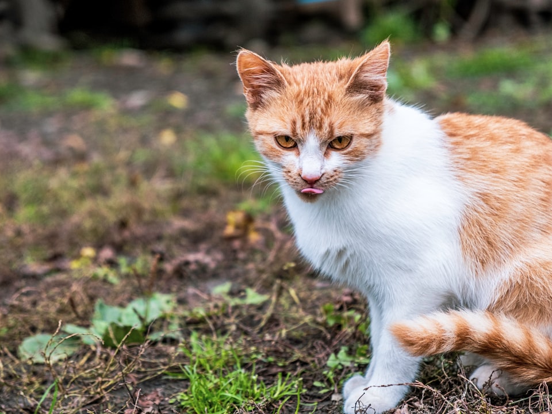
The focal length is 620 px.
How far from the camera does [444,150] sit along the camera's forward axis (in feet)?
7.35

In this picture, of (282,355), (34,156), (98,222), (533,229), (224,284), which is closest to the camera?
(533,229)

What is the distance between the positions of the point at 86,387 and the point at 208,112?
410 centimetres

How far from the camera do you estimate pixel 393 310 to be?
213 centimetres

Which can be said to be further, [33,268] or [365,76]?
[33,268]

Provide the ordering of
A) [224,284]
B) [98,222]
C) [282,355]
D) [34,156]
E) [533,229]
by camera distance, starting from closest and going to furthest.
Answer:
[533,229], [282,355], [224,284], [98,222], [34,156]

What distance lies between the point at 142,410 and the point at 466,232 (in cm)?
131

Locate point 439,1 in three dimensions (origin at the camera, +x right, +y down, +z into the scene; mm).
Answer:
(2258, -2839, 8552)

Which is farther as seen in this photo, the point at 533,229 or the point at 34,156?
the point at 34,156

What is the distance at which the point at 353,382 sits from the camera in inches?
89.9

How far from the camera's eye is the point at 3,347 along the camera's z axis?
2.66m

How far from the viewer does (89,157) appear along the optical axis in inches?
200

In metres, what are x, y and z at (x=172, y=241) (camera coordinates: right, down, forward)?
(-0.63, 0.21, 3.71)

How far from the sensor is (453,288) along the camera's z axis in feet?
7.04

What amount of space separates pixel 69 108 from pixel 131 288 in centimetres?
379

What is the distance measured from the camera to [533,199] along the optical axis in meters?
2.14

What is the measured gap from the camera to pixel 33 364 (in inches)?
101

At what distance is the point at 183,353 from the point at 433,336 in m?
1.18

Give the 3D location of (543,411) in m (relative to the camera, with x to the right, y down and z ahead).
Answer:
(0.82, 0.63, 1.90)

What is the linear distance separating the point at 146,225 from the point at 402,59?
14.6ft

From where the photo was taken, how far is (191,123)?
586 cm

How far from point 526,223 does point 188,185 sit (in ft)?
9.01
